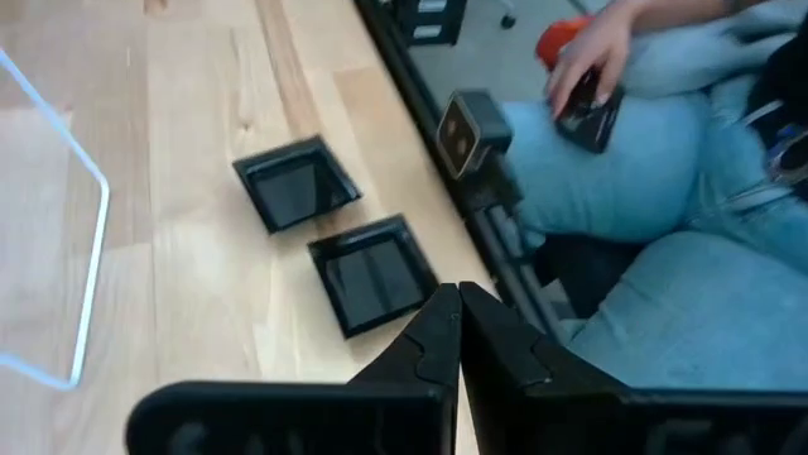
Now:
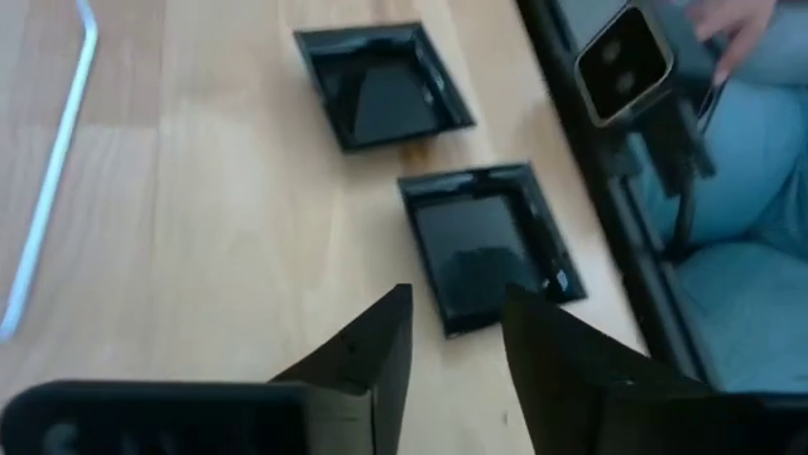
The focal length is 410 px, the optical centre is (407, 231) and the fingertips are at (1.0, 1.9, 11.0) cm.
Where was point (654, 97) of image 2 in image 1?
[481, 154]
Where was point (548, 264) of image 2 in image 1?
[423, 282]
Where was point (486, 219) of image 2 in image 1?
[378, 258]
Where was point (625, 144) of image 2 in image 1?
[480, 186]
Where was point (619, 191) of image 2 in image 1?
[483, 220]
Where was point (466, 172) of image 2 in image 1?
[358, 229]
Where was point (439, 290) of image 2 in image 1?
[345, 311]
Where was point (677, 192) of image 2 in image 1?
[510, 215]
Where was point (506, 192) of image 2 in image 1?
[392, 237]
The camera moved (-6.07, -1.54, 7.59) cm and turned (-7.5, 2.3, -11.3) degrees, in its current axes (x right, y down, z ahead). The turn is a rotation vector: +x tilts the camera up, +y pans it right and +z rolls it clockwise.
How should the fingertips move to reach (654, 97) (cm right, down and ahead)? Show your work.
Same point in image 1: (481, 154)
Lens distortion: small
With the camera's turn undone = (481, 154) rotated by (7.5, -2.3, 11.3) degrees = (486, 113)
Shift in x = 486 - 654 = -168 px
Pixels from centre = 486 - 407 = 79 px
Depth = (focal length * move right - pixels from centre * move ahead) / shift = (410 * (-6.07) - 79 * 7.59) / (-168) = (-2488.7 - 599.61) / (-168) = -3088.31 / (-168) = 18.4 cm
Right of the camera = (x - centre x) * depth / focal length = (654 - 407) * 18.4 / 410 = 11.1 cm
Down from the camera = (y - centre y) * depth / focal length = (97 - 231) * 18.4 / 410 = -6.0 cm
Offset = (right, down, depth) - fingertips = (11.1, -6.0, 18.4) - (1.0, 1.9, 11.0) = (10.1, -7.9, 7.4) cm
Is that point where the fingertips would close? no
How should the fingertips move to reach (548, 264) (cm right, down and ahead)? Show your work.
Same point in image 1: (423, 282)
Lens distortion: small
With the camera's turn undone = (423, 282) rotated by (7.5, -2.3, 11.3) degrees = (402, 229)
Shift in x = 402 - 548 = -146 px
Pixels from centre = 402 - 407 = -5 px
Depth = (focal length * move right - pixels from centre * move ahead) / shift = (410 * (-6.07) - (-5) * 7.59) / (-146) = (-2488.7 - (-37.95)) / (-146) = -2450.75 / (-146) = 16.8 cm
Right of the camera = (x - centre x) * depth / focal length = (548 - 407) * 16.8 / 410 = 5.8 cm
Down from the camera = (y - centre y) * depth / focal length = (264 - 231) * 16.8 / 410 = 1.4 cm
Offset = (right, down, depth) - fingertips = (5.8, 1.4, 16.8) - (1.0, 1.9, 11.0) = (4.8, -0.5, 5.8) cm
Is that point where the fingertips would close? no
